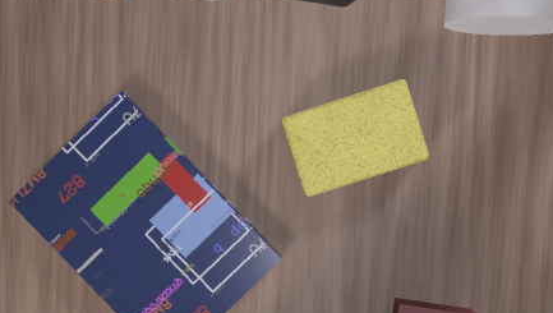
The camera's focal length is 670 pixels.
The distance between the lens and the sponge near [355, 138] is 481 millimetres.
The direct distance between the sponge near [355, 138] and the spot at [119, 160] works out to 175 millimetres.
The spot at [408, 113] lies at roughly 481 millimetres from the camera.
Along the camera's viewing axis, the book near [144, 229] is 499 millimetres out.
